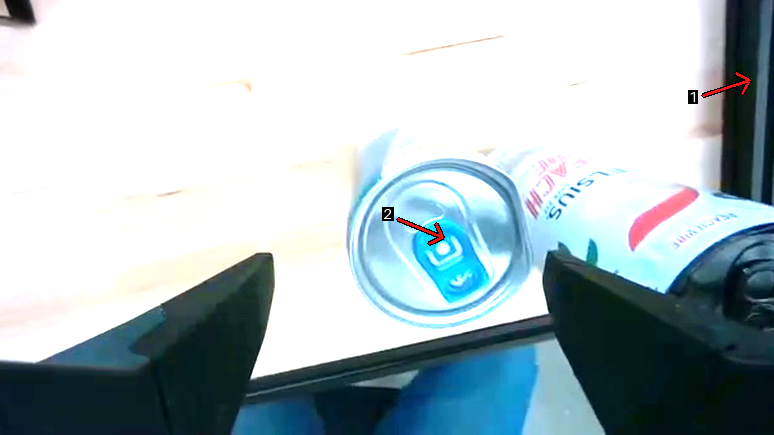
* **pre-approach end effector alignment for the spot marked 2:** right: 0.3 inches; up: 0.2 inches
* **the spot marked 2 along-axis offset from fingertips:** 0.5 inches
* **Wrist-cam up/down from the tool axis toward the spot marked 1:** up
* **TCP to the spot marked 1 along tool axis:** 5.8 inches
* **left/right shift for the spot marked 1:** right: 7.8 inches
